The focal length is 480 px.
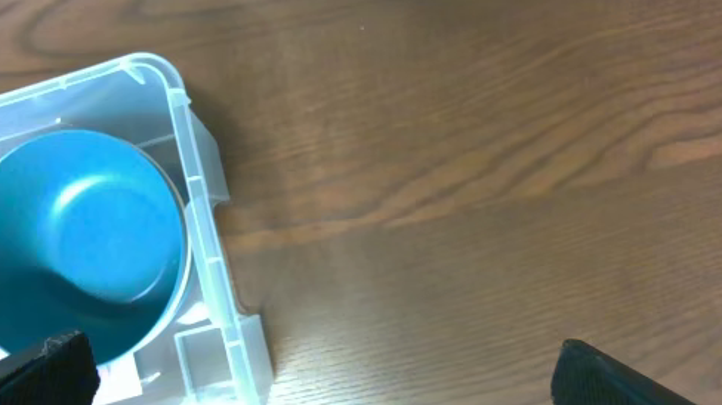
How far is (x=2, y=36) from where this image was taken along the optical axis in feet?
1.398

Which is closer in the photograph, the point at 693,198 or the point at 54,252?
the point at 54,252

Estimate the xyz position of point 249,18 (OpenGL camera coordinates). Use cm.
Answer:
(-10.2, 16.8, -42.8)

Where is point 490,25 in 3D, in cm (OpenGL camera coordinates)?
(11.1, 15.4, -42.6)

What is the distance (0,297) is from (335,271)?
0.256m

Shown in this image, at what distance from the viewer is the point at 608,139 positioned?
16.48 inches

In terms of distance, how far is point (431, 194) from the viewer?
0.416 metres

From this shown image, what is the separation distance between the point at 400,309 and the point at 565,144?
7.74 inches

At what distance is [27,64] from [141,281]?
9.62 inches

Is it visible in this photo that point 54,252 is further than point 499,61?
No

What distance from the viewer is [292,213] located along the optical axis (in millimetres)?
415

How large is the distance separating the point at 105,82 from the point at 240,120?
0.137 metres

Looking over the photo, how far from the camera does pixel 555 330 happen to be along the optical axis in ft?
1.336

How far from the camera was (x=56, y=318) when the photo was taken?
0.351m

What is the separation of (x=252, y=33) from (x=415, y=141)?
17.6 cm

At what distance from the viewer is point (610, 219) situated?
0.414 m

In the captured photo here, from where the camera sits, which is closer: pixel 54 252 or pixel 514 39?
pixel 54 252

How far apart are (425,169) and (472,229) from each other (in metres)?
0.064

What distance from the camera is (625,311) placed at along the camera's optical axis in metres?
0.408

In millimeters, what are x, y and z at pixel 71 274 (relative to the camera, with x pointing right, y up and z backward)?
(-238, -59, -373)

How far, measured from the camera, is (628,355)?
406 millimetres
